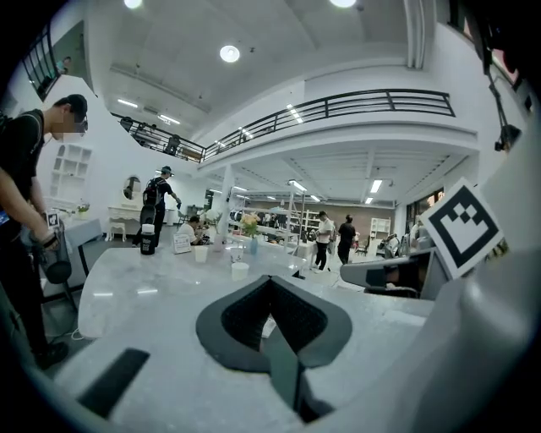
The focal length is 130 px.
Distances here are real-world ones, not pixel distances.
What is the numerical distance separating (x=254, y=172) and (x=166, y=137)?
11.736ft

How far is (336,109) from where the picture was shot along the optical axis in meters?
1.92

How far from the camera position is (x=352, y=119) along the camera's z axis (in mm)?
1532

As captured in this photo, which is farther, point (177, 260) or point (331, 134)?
point (331, 134)

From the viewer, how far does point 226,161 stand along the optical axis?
3574mm

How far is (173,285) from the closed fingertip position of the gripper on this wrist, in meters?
0.48

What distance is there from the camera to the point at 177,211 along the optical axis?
437.8 centimetres

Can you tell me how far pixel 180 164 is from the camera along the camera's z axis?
4028mm

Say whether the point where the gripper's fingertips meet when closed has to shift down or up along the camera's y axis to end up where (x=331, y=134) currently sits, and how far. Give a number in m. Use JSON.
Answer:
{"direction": "up", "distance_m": 1.356}

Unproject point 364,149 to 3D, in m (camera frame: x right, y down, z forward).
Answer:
(1.864, -1.277, 2.054)

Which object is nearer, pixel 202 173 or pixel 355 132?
pixel 355 132

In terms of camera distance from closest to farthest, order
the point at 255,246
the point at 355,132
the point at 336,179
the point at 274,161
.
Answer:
the point at 255,246 → the point at 355,132 → the point at 274,161 → the point at 336,179

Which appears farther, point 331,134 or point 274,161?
point 274,161

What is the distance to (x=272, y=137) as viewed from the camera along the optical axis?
2.48m

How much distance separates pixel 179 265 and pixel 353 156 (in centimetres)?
332.2

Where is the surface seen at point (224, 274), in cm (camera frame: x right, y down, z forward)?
(-21.7, 28.5, 54.0)

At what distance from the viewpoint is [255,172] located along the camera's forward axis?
445.9cm

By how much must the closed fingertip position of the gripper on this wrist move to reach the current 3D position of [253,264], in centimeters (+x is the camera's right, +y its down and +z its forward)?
(-11.5, 25.1, 61.5)

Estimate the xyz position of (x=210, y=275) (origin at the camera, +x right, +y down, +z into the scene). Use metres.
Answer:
(-0.270, 0.275, 0.500)

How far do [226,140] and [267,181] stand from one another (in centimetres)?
220.4

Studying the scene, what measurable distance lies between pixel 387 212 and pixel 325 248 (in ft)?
13.55

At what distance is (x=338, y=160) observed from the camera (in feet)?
9.09

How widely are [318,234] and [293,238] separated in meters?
0.61

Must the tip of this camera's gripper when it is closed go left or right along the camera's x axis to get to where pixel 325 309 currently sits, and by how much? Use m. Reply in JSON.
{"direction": "right", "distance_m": 0.020}

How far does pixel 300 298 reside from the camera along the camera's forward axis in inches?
2.63

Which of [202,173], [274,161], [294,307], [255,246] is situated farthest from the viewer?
[202,173]

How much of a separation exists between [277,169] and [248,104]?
8.674ft
